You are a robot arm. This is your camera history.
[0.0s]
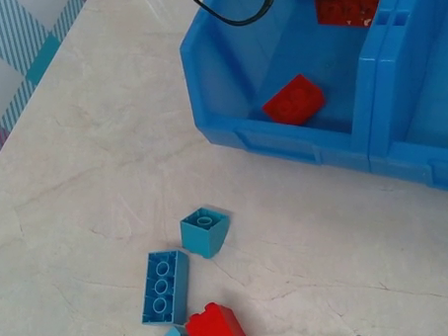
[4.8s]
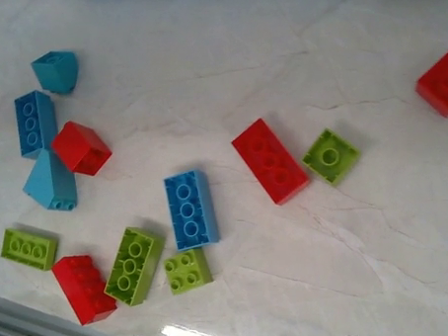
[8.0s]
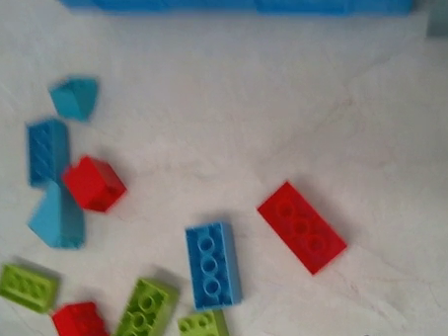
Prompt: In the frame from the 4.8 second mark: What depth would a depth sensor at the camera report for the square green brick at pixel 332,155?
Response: From where the picture was taken, the square green brick at pixel 332,155 is about 28.9 centimetres away.

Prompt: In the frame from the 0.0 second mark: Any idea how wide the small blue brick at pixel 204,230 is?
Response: The width across the small blue brick at pixel 204,230 works out to 4.1 centimetres.

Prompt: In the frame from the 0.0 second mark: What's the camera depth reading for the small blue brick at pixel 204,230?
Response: Seen from the camera, the small blue brick at pixel 204,230 lies at a depth of 33.0 centimetres.

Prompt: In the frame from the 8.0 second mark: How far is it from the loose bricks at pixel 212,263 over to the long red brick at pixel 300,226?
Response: The estimated distance from the long red brick at pixel 300,226 to the loose bricks at pixel 212,263 is 7.4 centimetres.

